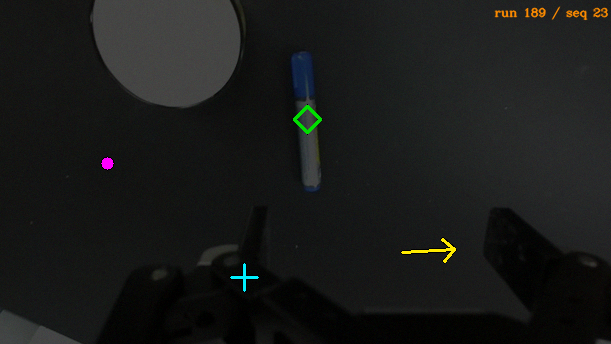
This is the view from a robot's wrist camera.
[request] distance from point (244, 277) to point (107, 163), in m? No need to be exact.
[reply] 0.32
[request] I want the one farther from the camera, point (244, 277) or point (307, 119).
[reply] point (307, 119)
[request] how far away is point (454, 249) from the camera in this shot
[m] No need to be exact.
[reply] 0.44
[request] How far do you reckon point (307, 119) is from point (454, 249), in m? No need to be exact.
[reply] 0.23
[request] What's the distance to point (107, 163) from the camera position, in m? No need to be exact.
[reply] 0.38
